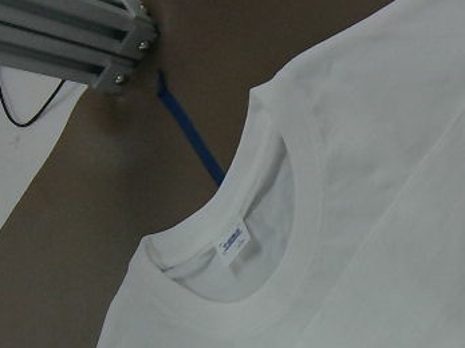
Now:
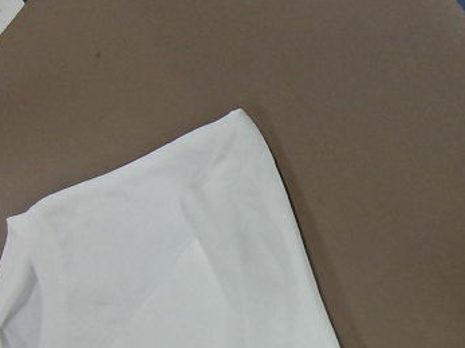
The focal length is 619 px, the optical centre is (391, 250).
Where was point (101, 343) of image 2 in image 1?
[372, 211]
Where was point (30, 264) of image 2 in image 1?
[277, 138]
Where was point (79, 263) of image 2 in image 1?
[339, 125]
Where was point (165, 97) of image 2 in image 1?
out of view
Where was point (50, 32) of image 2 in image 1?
out of view
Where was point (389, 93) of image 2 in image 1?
out of view
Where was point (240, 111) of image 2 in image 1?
out of view
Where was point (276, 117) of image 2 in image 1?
out of view
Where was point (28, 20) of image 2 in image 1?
out of view
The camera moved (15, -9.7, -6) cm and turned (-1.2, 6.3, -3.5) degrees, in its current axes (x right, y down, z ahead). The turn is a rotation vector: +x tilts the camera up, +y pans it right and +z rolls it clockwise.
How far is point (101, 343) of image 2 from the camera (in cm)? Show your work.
Match in image 1: (372, 211)
Lens distortion: small
Without the rotation = (372, 211) rotated by (1.2, -6.3, 3.5) degrees = (306, 194)
Shift in x = 306 - 101 = 205 px
Pixels from centre = 306 - 391 = -85 px
Depth = (focal length * move right - pixels from centre * move ahead) / shift = (619 * 15 - (-85) * (-6)) / 205 = (9285 - 510) / 205 = 8775 / 205 = 42.8 cm
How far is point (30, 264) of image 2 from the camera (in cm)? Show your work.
Match in image 1: (277, 138)
Lens distortion: small
Without the rotation = (277, 138) rotated by (1.2, -6.3, 3.5) degrees = (212, 112)
Shift in x = 212 - 30 = 182 px
Pixels from centre = 212 - 391 = -179 px
Depth = (focal length * move right - pixels from centre * move ahead) / shift = (619 * 15 - (-179) * (-6)) / 182 = (9285 - 1074) / 182 = 8211 / 182 = 45.1 cm
